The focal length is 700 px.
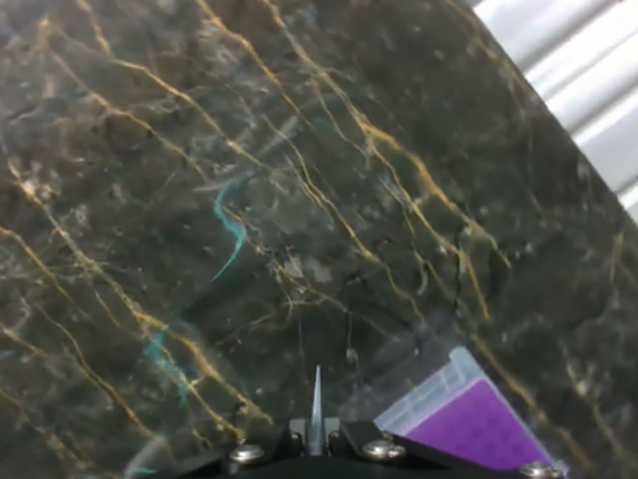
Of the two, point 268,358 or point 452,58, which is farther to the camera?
point 268,358

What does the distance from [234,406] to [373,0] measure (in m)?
0.213

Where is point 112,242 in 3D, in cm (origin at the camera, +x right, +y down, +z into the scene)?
(-10.2, 0.2, 34.8)

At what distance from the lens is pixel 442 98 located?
33.7 centimetres

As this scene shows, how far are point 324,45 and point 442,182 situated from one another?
0.087 m

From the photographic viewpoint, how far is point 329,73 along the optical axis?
1.097 feet

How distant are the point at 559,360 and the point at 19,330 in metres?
0.275

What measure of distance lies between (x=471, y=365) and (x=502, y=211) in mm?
77

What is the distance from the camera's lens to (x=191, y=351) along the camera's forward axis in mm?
358

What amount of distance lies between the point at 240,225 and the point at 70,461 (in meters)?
0.153

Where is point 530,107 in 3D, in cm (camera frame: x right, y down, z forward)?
(10.2, -6.4, 33.9)

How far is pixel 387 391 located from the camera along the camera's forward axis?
36.3cm

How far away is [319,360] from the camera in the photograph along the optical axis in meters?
0.360

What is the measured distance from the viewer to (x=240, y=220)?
0.346 m

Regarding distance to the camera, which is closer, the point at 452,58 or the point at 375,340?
the point at 452,58

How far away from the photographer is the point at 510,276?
13.91 inches

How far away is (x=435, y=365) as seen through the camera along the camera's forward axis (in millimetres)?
361

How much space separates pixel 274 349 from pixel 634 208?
0.194 metres

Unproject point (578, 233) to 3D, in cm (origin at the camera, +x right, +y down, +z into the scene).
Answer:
(13.0, -0.3, 35.0)

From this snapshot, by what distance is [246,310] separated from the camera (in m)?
0.355

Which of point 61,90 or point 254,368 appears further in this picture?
point 254,368
